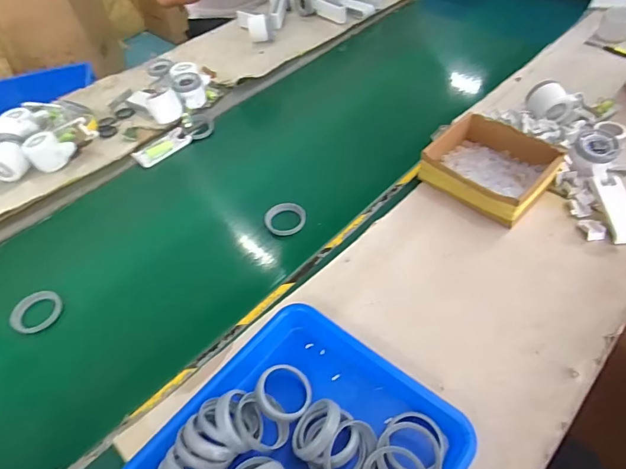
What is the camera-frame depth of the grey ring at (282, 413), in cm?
43.8
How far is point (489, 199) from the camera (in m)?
0.615
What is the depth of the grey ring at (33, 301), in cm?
57.4
